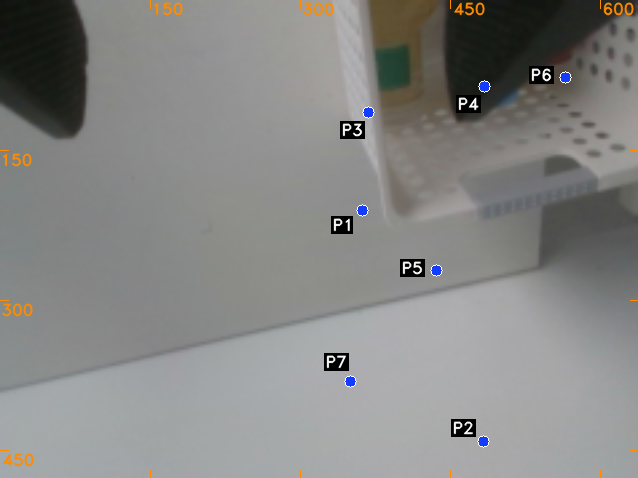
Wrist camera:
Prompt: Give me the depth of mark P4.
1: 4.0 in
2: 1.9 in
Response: 1: 4.0 in

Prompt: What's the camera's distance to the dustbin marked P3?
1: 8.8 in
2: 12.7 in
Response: 2: 12.7 in

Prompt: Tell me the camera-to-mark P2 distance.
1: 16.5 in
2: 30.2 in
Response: 1: 16.5 in

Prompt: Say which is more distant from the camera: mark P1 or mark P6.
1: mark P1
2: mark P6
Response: 1: mark P1

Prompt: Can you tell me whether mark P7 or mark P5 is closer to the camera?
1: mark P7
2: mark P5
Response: 1: mark P7

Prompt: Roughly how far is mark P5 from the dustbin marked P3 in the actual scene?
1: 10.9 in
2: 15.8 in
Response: 1: 10.9 in

